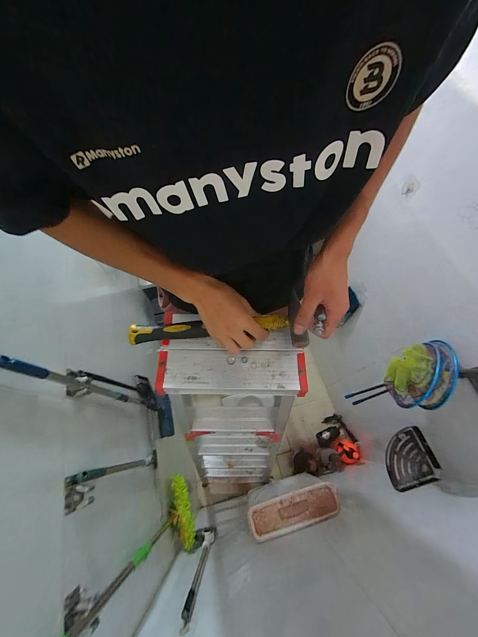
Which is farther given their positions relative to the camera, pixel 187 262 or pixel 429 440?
pixel 429 440

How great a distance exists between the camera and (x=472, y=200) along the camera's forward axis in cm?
68.1

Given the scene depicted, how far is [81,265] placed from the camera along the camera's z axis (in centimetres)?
92.2

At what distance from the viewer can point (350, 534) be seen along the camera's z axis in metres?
1.354

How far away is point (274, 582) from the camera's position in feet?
4.322

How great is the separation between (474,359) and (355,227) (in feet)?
2.684

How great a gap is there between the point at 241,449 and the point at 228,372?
0.607 meters

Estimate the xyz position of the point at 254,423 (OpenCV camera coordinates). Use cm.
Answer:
(4.4, 29.4, 69.9)

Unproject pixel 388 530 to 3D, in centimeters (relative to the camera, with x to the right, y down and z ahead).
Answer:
(75.3, 107.1, 126.1)

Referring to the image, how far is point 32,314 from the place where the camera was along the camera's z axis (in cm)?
59.2

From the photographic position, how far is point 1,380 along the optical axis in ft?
1.500

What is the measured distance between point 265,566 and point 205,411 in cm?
129.6

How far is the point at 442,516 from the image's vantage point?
3.421ft

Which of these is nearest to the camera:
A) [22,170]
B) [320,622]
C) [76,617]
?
[22,170]

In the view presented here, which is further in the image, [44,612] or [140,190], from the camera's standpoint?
[44,612]

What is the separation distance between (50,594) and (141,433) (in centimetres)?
59.1

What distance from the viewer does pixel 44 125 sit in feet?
1.035

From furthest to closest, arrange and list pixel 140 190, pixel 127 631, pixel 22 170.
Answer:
pixel 127 631
pixel 22 170
pixel 140 190

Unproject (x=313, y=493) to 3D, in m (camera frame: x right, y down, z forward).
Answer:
(0.314, 0.736, 1.052)

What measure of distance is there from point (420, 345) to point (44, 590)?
1.104 m

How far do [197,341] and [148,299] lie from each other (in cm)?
125.3

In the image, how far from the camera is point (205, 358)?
19.22 inches

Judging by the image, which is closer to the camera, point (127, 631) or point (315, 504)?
point (127, 631)
